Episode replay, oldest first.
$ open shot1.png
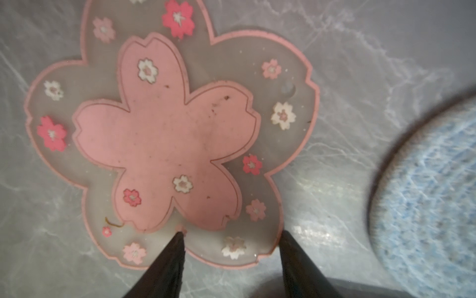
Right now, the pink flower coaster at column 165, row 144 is 63 mm from the gripper tips.
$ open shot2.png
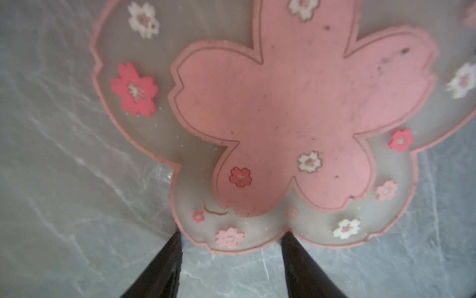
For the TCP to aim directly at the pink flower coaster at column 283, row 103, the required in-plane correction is 21 mm right and 72 mm up.
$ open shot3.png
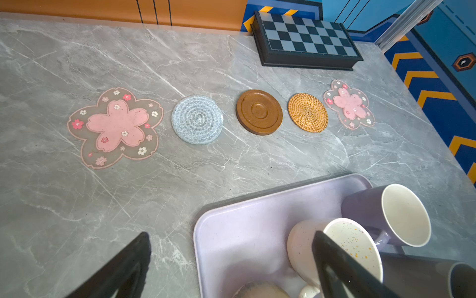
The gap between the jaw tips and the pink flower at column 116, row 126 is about 310 mm.
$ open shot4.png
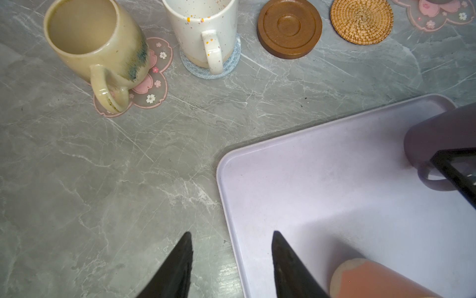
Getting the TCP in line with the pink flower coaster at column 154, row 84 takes 124 mm left and 48 mm up.
